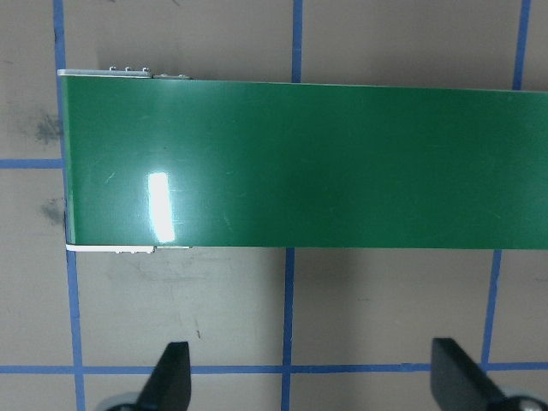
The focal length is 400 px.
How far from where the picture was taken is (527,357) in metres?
0.48

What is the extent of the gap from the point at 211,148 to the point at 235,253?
5.34 inches

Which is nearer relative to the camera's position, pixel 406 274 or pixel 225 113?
pixel 225 113

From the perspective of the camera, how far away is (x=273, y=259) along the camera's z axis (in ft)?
1.47

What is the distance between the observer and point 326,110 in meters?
0.36

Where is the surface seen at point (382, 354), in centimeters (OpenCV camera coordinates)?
(12.4, 17.8, 47.2)

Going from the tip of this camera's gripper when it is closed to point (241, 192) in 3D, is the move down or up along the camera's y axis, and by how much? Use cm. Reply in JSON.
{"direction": "up", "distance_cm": 7.0}

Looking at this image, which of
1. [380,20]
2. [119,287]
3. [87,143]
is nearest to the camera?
[87,143]

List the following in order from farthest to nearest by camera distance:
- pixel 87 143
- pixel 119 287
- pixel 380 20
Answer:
pixel 119 287, pixel 380 20, pixel 87 143

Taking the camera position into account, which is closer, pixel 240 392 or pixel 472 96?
pixel 472 96

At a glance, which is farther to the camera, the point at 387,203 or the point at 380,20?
the point at 380,20

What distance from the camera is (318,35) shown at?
0.41 m

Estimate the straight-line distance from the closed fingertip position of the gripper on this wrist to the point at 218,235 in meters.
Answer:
0.22

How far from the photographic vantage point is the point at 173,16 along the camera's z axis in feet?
1.33

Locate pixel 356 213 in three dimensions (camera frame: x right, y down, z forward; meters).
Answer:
(0.075, 0.008, 0.376)

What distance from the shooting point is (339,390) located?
47.6cm

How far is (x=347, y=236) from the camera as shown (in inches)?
14.89

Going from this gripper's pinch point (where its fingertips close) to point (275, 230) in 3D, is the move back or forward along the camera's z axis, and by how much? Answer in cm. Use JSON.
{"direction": "forward", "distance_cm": 21.3}

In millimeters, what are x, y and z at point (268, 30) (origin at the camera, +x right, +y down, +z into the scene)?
(-10, -181, 411)

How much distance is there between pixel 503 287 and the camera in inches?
18.36

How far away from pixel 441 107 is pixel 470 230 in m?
0.12

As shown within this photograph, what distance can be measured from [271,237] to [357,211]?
0.281ft

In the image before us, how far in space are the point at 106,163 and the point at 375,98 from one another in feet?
0.82

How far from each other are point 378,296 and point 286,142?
0.22 meters

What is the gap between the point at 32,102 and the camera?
16.15 inches

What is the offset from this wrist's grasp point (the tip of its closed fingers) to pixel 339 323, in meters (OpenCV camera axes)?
(0.060, 0.080, 0.303)

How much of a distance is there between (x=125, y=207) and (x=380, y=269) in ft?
0.93
